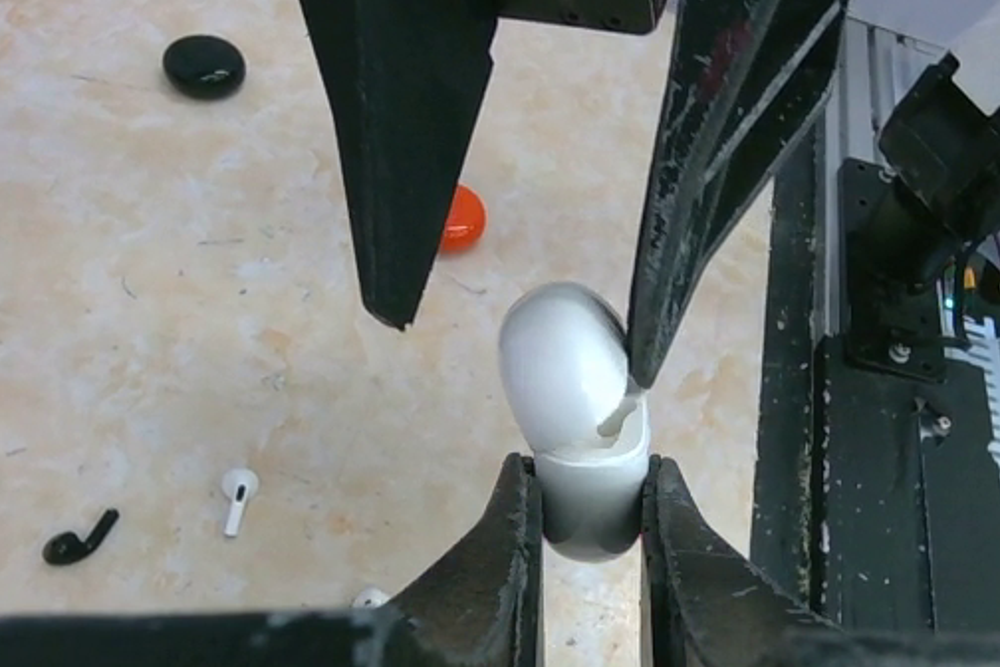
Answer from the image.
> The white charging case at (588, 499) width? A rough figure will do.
22 millimetres
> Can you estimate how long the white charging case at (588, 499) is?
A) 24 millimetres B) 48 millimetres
B
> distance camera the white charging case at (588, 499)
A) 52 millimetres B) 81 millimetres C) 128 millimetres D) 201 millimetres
C
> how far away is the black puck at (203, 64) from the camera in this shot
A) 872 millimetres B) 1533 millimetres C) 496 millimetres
C
